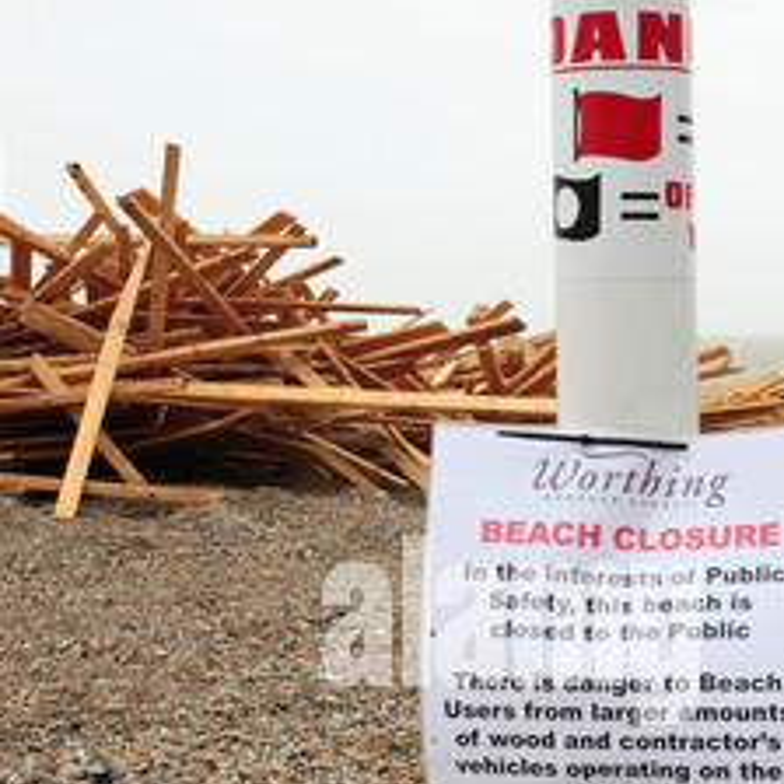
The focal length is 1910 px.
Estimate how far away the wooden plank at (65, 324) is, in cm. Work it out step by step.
Endpoints: (18, 306), (100, 347)
True size: about 36.5 cm
Apparent size = sqrt((100 - 18)^2 + (347 - 306)^2) = 92 px
Depth = focal length * true size / apparent size = 1910 * 36.5 / 92 = 757.8 cm
